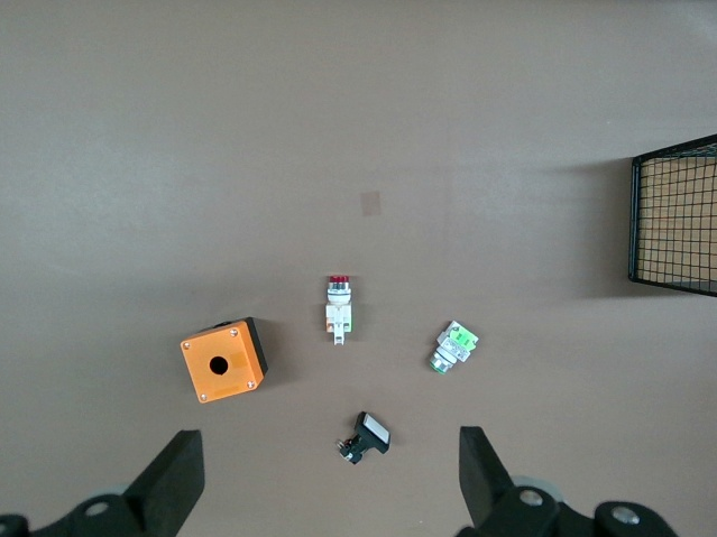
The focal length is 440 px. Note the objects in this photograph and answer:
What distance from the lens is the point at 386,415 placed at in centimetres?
57.1

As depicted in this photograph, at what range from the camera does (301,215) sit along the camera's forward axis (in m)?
0.548

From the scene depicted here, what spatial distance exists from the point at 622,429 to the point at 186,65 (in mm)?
730

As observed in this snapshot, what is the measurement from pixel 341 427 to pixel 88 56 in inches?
22.15

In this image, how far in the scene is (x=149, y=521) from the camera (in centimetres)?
11.2

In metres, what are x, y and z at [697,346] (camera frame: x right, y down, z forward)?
(0.444, 0.103, 0.561)

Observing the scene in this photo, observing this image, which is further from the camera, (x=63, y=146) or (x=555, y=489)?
(x=555, y=489)

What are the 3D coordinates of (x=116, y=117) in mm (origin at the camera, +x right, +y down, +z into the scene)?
(-299, -187, 537)

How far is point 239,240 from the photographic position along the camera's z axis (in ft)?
1.807

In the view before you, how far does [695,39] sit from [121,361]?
32.40 inches

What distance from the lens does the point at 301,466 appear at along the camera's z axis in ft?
1.898

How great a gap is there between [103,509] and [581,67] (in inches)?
24.47

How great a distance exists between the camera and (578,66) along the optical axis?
529 millimetres

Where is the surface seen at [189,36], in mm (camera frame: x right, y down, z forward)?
(-205, -282, 528)

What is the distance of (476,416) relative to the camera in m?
0.571

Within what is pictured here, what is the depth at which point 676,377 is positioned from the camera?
564mm

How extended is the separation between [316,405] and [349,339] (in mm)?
99

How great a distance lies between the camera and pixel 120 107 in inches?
21.10

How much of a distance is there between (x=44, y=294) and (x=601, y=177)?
0.726 meters

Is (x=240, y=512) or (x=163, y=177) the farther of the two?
(x=240, y=512)
